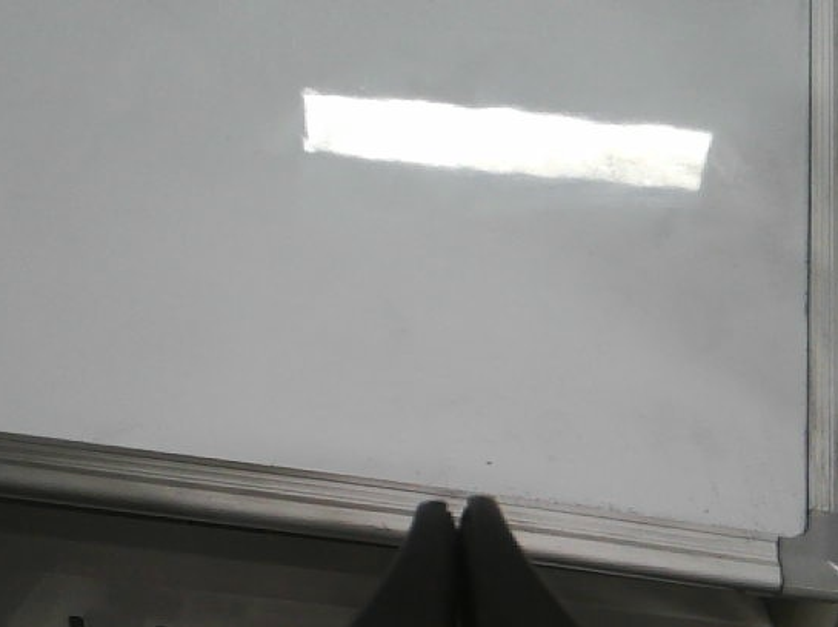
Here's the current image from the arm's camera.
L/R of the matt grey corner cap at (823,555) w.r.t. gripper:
Right.
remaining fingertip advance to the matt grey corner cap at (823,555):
4.9in.
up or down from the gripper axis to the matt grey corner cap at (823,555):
Down.
